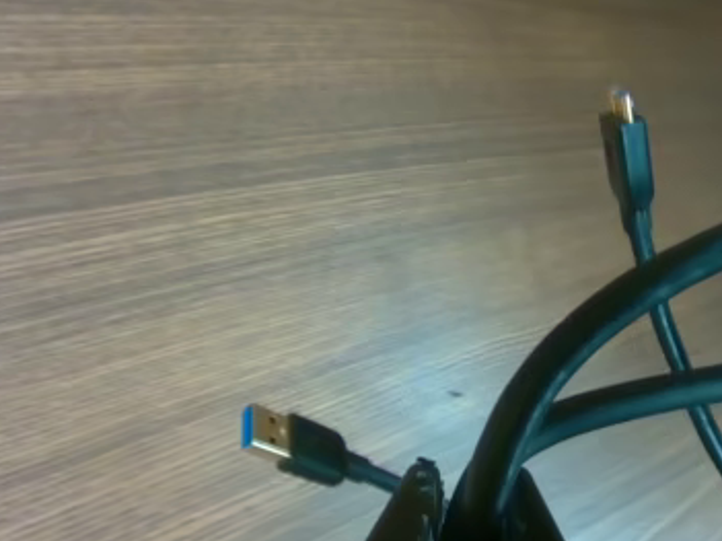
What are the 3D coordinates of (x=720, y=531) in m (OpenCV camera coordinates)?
(0.257, 0.189, 0.444)

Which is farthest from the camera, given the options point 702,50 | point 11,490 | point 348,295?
point 702,50

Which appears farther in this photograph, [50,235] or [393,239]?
[393,239]

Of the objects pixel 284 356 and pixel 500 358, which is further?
pixel 500 358

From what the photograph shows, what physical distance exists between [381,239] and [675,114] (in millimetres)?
335

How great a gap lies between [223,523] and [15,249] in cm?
14.1

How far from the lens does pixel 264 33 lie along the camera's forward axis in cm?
37.0

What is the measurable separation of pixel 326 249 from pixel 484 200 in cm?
11.7

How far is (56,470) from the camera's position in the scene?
0.277 meters

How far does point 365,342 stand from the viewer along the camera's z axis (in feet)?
1.153

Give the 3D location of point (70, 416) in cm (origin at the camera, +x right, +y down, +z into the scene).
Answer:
(-11.3, 5.8, 28.4)

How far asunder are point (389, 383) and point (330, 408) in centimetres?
3.7

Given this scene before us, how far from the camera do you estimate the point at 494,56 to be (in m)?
0.453

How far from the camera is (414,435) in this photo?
351 millimetres

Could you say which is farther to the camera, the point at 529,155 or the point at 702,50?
the point at 702,50

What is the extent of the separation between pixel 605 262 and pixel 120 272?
313 millimetres

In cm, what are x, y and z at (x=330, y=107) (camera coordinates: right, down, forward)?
(-1.6, -9.0, 37.8)

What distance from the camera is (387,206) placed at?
380 mm

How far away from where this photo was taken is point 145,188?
320mm

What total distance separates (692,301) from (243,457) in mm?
366

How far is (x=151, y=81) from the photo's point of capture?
335 millimetres

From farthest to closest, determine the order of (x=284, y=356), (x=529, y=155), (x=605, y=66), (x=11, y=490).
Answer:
(x=605, y=66), (x=529, y=155), (x=284, y=356), (x=11, y=490)

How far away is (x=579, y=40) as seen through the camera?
50.3cm
